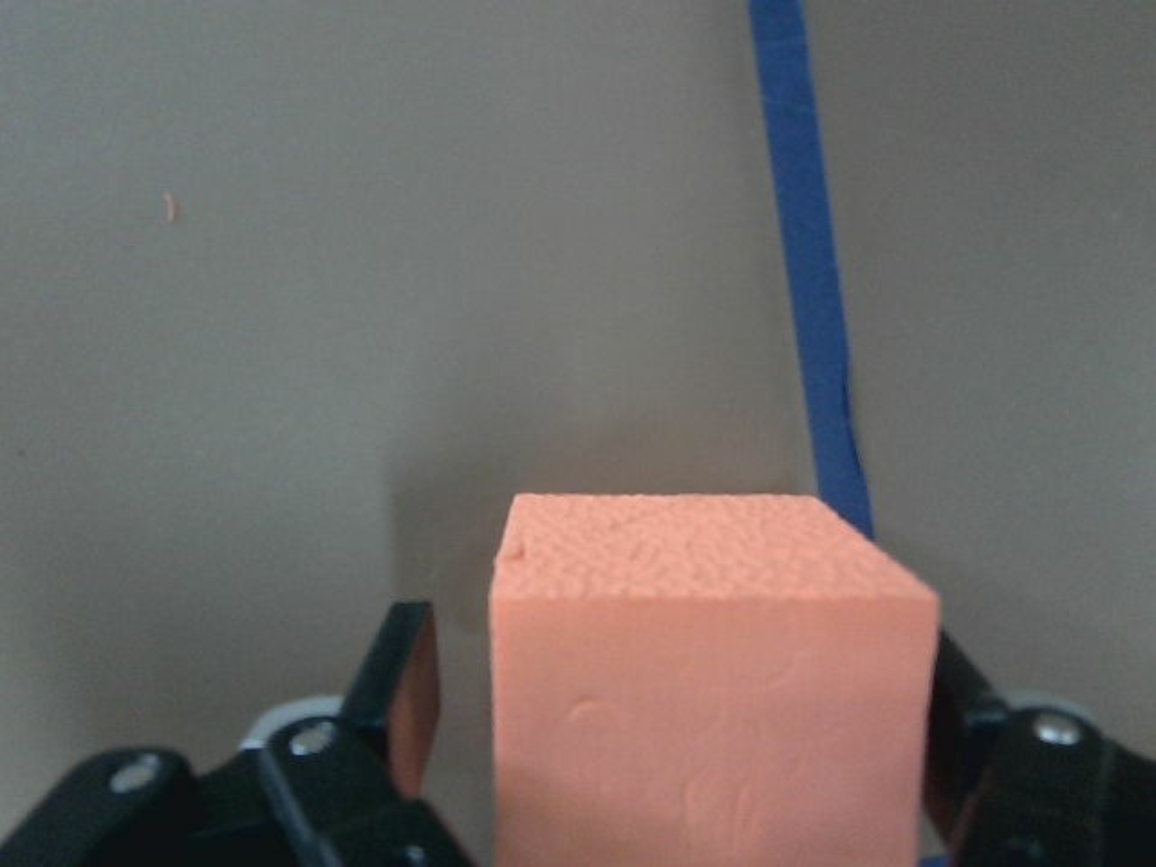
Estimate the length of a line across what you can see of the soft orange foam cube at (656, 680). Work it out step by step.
Real size ≈ 5.6 cm
Edge pixels: (494, 680), (929, 680)
Size in the image = 929 - 494 = 435 px
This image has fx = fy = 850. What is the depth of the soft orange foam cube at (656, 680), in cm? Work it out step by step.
Depth = focal length × real size / size in the image = 850 × 5.6 / 435 = 10.9 cm
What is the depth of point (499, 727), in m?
0.11
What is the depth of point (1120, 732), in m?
0.18
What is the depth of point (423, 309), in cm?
16.2
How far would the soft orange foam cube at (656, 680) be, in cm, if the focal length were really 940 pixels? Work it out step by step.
Depth = focal length × real size / size in the image = 940 × 5.6 / 435 = 12.1 cm
